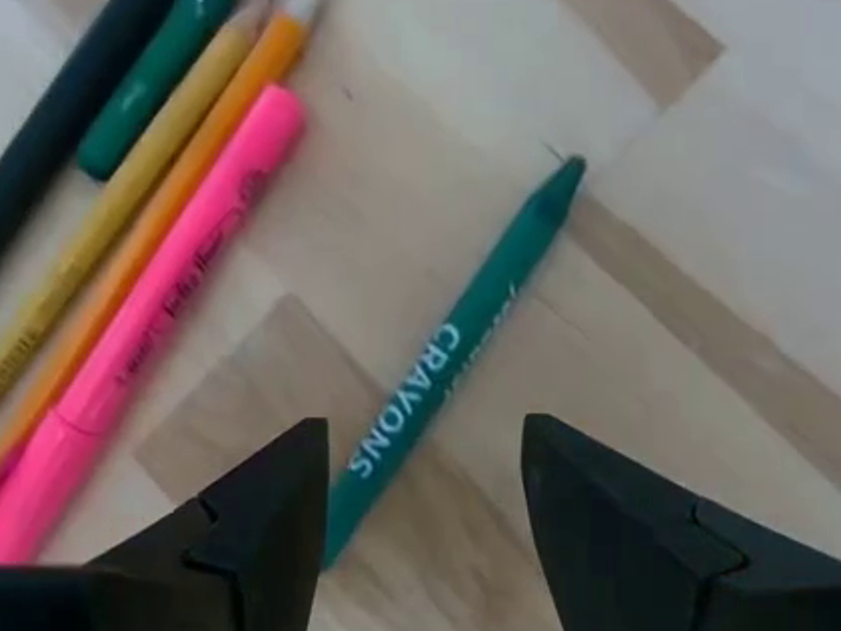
Prompt: how far left-right is the pink highlighter seen at (156, 330) relative to the hand
Tell me briefly.
Response: 2.0 inches left.

Prompt: What is the projected distance from the fingertips to the green crayon seen at (450, 370) along the approach direction? Tell me briefly.
Response: Something like 0.4 inches.

Prompt: What forward advance puts the fingertips level with the pink highlighter seen at (156, 330)? Tell me briefly.
Response: Around 0.9 inches to go.

Prompt: From what the wrist cam shows, up or down to be dead-on the pink highlighter seen at (156, 330)? Answer in a sentence.
Response: Camera frame says up.

Prompt: Is the gripper pointing at the green crayon seen at (450, 370) tightly enough, meaning within 0.98 inches?
Response: Yes

